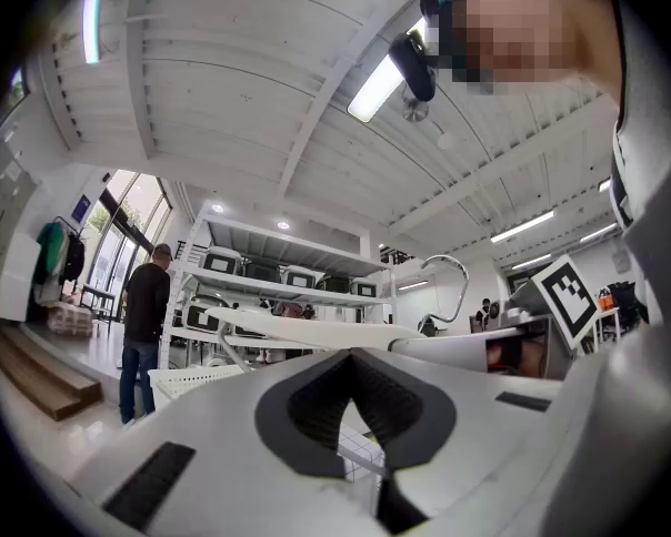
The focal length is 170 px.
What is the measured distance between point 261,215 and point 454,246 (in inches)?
201.13

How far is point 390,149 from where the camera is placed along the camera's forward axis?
4.827ft

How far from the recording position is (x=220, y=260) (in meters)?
1.125

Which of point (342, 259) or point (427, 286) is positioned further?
point (427, 286)

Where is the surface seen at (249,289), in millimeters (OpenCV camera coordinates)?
(-757, 180, 1384)

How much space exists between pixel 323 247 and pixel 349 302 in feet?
1.935

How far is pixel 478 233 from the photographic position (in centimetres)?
273.7

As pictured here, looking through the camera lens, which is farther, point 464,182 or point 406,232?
point 406,232

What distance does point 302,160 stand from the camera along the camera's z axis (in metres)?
1.666

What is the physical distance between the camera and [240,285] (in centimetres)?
129.4

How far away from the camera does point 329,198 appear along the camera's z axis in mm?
2246

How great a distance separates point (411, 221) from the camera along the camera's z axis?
243.6 cm

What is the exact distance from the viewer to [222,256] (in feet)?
3.740

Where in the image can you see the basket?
[194,377]

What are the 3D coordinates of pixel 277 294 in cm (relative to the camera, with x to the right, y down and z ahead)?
(-54.6, 24.4, 151.8)

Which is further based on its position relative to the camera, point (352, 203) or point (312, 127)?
point (352, 203)

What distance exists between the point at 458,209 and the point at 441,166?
0.988 m

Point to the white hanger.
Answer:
[311,333]

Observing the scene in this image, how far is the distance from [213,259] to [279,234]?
54.1 cm
